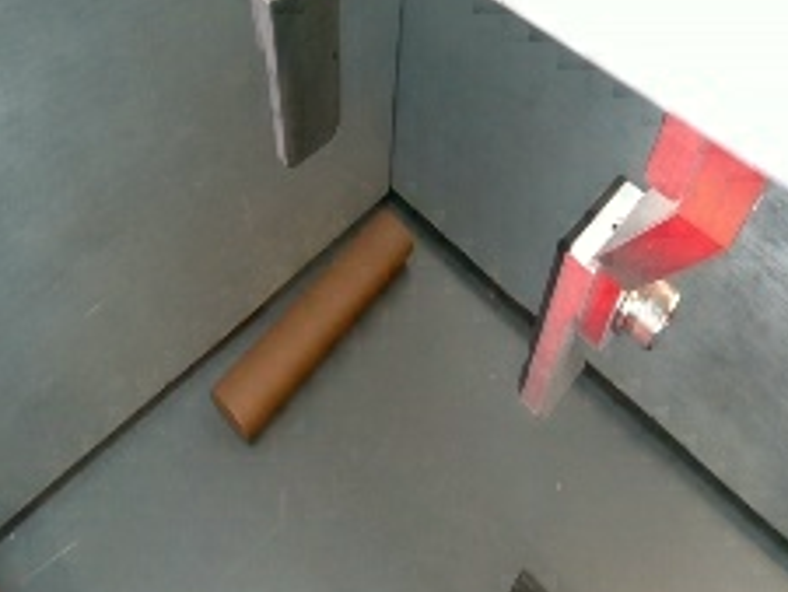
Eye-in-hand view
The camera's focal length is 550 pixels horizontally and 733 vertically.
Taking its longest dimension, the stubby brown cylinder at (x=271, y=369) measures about 15.1 cm.
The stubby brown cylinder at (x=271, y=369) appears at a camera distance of 32.2 cm.
